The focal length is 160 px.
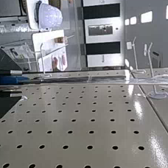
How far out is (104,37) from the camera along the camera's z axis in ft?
15.298

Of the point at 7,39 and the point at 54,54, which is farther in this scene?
the point at 7,39

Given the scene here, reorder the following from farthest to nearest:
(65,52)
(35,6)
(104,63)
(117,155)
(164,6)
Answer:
(104,63) → (164,6) → (65,52) → (35,6) → (117,155)

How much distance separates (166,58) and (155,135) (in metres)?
3.200

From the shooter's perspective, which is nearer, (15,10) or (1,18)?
(1,18)

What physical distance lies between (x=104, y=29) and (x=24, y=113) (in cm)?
466.6

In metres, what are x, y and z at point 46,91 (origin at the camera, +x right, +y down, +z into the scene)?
(-0.086, 0.018, 0.371)

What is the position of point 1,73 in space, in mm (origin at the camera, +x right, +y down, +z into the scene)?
(-67, -9, 130)

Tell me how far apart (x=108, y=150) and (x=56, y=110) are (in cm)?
13.1

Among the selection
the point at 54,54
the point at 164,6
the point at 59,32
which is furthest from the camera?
the point at 164,6

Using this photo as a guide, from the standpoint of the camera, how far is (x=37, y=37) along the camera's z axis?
59.45 inches

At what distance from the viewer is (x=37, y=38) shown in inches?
59.04

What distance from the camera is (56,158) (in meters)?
0.174

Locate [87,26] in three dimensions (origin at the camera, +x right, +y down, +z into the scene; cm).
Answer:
(11.7, -168.8, 464.1)

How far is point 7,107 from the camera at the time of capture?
0.434 feet

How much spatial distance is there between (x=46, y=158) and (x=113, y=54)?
478.2cm

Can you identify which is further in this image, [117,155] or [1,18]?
[1,18]

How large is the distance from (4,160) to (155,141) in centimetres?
17.2

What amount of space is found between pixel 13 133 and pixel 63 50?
2041 millimetres

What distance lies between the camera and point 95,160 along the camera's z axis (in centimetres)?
16.7

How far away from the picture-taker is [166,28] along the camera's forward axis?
2.845m

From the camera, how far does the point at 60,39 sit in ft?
6.846

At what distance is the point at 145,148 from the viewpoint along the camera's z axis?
0.178m
